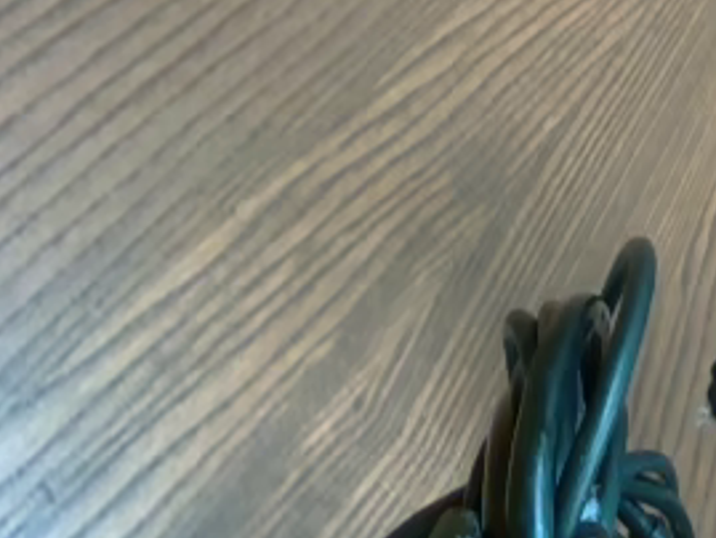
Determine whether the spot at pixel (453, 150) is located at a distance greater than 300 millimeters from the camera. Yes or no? yes
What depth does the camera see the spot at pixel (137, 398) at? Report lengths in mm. 270
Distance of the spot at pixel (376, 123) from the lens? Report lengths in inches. 14.3
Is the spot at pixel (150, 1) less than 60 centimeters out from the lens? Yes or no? yes
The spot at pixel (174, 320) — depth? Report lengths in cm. 28.6
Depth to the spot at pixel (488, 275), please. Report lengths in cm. 35.1
